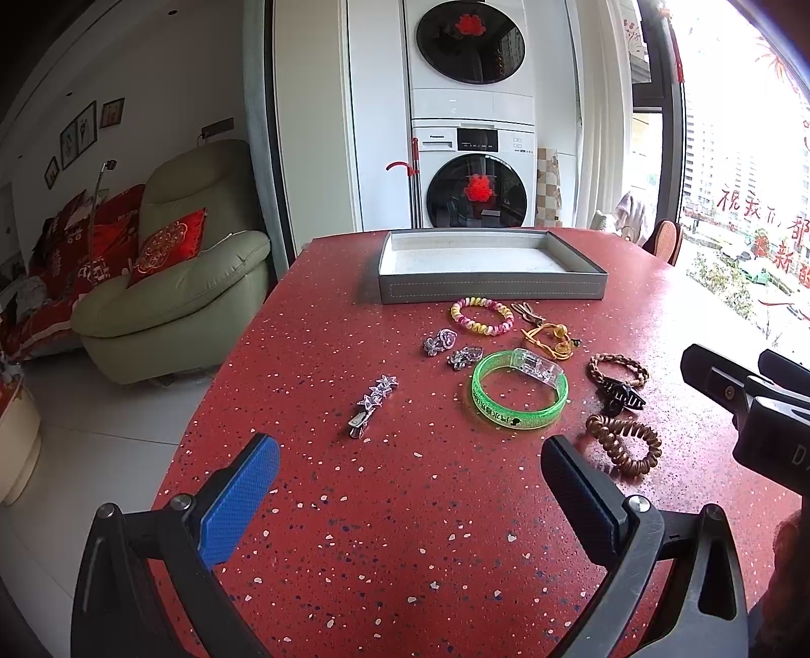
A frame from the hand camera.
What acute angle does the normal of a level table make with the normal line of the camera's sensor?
58 degrees

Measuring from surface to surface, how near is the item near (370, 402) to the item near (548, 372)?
5.9 cm

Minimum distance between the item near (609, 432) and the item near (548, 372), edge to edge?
2.1 cm

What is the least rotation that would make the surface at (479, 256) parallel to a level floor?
1 degree

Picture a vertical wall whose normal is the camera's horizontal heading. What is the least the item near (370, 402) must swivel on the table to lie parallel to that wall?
62 degrees

